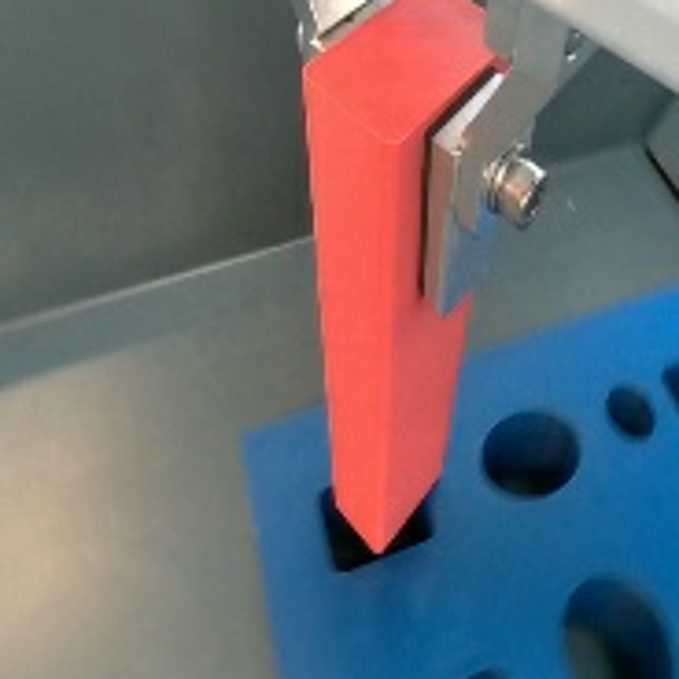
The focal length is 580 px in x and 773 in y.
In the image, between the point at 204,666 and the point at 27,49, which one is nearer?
the point at 204,666

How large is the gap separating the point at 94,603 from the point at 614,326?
26.9 centimetres

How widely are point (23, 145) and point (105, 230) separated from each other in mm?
52

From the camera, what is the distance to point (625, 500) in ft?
0.774

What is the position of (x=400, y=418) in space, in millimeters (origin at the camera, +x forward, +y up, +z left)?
(166, -17, -18)

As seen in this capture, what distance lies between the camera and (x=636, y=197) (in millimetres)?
391

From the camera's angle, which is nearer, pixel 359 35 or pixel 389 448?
pixel 359 35

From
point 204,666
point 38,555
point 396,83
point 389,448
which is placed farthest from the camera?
point 38,555

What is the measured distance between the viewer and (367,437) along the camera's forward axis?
17.2cm

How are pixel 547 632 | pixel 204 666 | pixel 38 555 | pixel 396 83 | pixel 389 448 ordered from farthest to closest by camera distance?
pixel 38 555 → pixel 204 666 → pixel 547 632 → pixel 389 448 → pixel 396 83

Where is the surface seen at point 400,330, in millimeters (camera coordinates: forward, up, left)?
(142, 2, -15)

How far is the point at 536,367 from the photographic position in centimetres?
26.8

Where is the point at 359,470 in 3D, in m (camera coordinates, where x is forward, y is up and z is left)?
(0.186, -0.032, -0.007)

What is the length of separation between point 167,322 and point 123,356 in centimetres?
2.9

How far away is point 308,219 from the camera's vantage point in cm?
37.3

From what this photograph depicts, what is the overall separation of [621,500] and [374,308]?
159 mm

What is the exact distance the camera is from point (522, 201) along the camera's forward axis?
0.107 m

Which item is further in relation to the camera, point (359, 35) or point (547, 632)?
point (547, 632)

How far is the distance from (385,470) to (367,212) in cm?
7.4

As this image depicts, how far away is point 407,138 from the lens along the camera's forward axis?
0.357 ft

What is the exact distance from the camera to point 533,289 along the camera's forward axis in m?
0.355

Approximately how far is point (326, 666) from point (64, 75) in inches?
9.68

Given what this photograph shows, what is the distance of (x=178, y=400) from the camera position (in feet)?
1.062
